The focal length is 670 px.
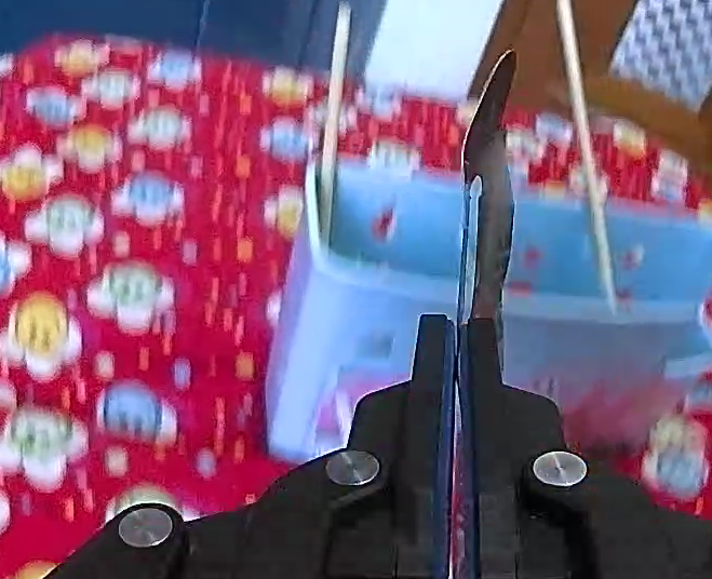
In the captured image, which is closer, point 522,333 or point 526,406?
point 526,406

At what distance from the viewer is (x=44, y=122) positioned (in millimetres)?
381

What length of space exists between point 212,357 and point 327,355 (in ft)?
0.33

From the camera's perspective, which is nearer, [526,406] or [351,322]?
[526,406]

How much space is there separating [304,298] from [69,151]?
0.23 metres

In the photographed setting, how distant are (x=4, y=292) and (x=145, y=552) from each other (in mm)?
261

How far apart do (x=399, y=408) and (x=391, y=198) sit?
0.17 m

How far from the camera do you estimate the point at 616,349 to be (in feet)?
0.78

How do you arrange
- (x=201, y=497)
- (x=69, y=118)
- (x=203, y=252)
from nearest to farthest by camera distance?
(x=201, y=497)
(x=203, y=252)
(x=69, y=118)

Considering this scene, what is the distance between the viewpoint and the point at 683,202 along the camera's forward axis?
521 millimetres

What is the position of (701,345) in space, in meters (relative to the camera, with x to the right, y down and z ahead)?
(0.158, 0.031, 0.281)

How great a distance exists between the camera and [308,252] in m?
0.21

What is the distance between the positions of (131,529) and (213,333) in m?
0.24

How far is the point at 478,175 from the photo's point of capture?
0.13 metres

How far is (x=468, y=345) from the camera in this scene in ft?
0.38

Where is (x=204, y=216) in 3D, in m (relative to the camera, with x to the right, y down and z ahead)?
(-0.085, -0.038, 0.366)

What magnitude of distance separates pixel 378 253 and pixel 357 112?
24.5 cm

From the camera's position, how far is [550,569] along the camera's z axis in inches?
2.85

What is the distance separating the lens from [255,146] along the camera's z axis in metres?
0.43

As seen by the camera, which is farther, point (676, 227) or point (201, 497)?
point (676, 227)

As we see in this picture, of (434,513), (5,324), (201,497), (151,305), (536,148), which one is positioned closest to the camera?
(434,513)

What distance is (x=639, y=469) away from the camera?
0.999ft

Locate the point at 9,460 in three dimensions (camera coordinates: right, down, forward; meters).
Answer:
(-0.139, 0.073, 0.236)
